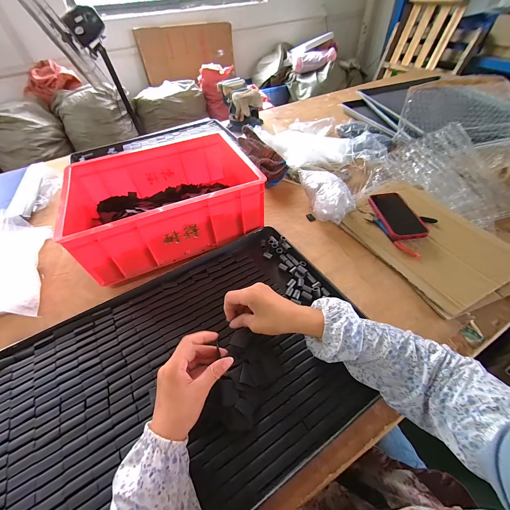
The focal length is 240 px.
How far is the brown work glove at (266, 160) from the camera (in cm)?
75.4
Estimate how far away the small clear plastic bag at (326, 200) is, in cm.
64.5
